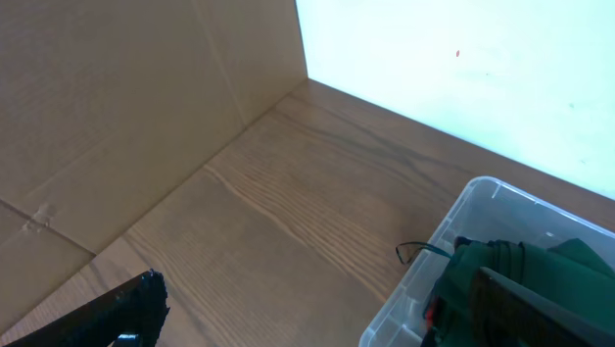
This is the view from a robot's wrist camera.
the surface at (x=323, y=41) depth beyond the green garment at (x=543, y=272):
0.388 m
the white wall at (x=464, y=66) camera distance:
0.522 m
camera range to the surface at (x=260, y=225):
0.560 m
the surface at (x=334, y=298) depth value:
0.467 m
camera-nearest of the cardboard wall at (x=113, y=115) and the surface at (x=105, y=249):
the cardboard wall at (x=113, y=115)
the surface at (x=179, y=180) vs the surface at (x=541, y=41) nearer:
the surface at (x=541, y=41)
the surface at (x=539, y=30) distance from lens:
0.423 m
